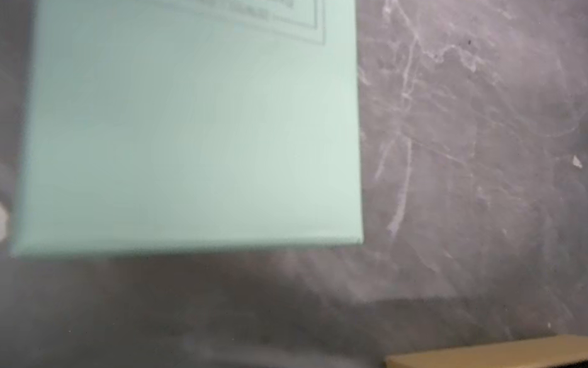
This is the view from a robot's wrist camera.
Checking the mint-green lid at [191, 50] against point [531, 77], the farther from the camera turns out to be point [531, 77].
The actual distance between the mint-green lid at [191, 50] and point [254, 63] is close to 0.010 m.
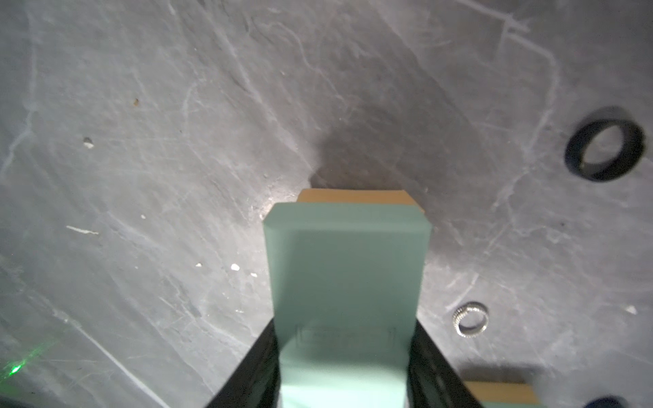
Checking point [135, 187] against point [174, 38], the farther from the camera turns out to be point [135, 187].
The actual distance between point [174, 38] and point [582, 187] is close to 0.186 m.
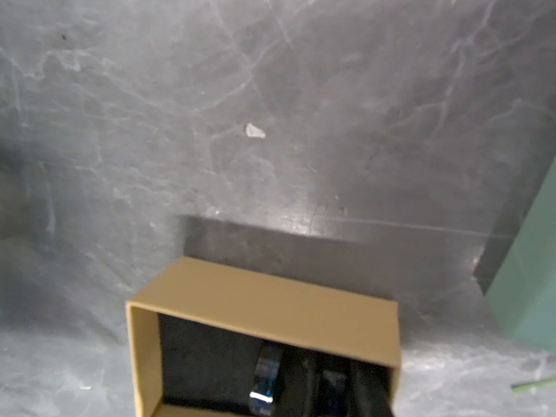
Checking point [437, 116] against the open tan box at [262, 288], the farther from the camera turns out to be the open tan box at [262, 288].
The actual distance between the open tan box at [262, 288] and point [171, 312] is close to 0.027 m.
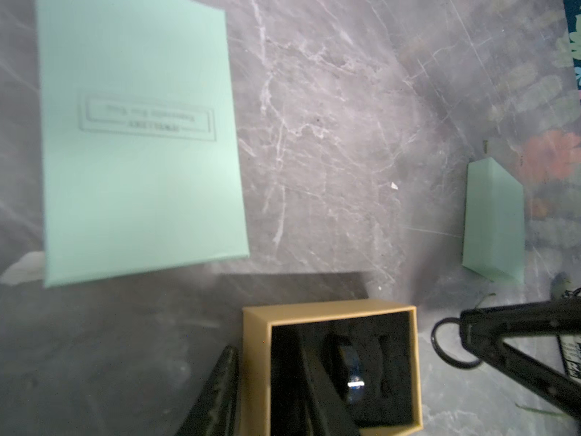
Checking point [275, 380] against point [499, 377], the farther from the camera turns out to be point [499, 377].
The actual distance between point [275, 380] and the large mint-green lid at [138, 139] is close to 0.092 m.
